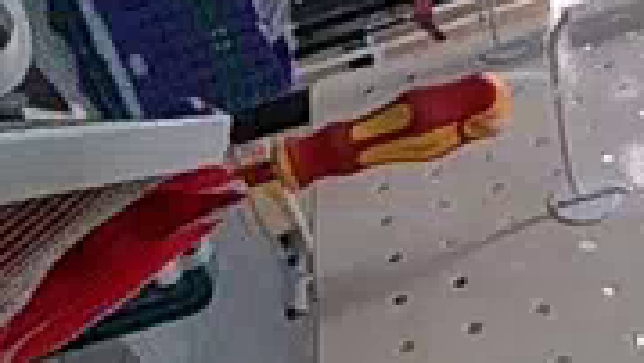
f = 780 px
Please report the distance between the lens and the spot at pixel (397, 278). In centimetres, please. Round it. 36 cm from the camera.
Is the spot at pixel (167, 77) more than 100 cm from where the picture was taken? yes
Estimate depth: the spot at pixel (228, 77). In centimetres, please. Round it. It's about 265 cm away.
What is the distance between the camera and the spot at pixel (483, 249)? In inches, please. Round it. I'd estimate 14 in.
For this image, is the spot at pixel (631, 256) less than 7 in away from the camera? no
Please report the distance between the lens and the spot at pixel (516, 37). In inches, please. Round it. It's about 20 in away.
